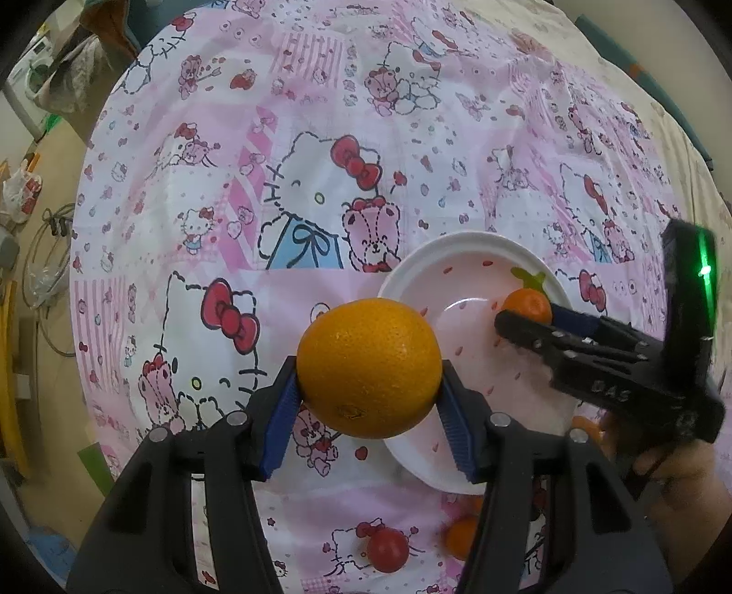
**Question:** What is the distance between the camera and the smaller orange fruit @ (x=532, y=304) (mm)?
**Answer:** 192

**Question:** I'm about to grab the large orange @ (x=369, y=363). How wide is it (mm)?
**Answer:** 53

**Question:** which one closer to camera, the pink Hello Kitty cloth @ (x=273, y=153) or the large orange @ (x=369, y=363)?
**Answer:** large orange

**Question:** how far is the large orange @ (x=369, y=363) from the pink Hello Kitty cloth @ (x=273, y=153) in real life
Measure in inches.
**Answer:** 7.8

